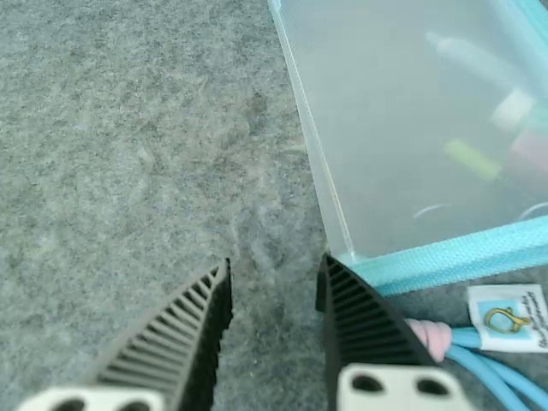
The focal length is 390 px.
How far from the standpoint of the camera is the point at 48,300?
159mm

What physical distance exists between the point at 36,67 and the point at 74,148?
57mm

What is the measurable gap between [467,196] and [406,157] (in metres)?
0.03

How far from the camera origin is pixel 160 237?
163 mm

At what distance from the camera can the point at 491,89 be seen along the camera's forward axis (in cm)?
17.3

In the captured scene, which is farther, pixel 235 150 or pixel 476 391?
pixel 235 150

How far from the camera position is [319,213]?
0.16m

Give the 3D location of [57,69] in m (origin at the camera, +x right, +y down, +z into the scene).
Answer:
(-0.110, -0.068, 0.198)

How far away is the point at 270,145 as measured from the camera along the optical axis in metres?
0.17

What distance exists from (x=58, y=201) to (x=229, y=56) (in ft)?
0.34

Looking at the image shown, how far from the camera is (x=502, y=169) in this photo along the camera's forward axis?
16.1 centimetres

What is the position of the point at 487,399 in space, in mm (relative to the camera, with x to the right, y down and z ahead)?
(74, 67, 133)

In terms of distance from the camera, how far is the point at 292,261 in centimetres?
15.5

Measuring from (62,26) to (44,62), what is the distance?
0.02 m

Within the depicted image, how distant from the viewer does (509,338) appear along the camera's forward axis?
134mm

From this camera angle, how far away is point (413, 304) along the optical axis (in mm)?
146

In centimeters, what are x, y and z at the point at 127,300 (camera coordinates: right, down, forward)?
(-5.8, 3.9, 15.6)

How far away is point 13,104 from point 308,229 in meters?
0.16

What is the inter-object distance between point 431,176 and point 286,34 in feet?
0.33

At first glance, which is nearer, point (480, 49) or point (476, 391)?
point (476, 391)
